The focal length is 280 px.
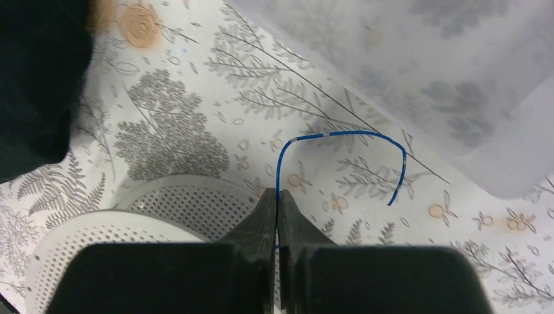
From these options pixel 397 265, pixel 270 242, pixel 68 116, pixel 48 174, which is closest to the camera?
pixel 397 265

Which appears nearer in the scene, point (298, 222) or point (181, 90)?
point (298, 222)

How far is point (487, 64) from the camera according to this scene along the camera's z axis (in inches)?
5.65

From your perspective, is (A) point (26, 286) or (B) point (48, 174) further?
(B) point (48, 174)

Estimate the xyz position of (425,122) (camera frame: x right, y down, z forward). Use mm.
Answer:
(82, -21, 158)

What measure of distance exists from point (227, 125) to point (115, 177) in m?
0.111

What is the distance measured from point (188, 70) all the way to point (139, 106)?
0.049 meters

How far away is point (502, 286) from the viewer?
0.170 meters

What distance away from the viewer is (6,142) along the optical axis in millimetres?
184

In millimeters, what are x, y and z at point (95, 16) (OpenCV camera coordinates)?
(-129, -101, 195)

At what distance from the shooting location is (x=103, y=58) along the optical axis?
0.203m

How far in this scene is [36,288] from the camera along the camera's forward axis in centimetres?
18.1

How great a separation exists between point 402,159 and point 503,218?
6.5 centimetres

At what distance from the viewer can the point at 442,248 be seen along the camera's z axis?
0.111ft

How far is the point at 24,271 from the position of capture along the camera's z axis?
29.3 cm

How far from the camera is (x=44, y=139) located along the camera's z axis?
7.33 inches

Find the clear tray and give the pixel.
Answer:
(457, 78)

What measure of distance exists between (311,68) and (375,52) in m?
0.037
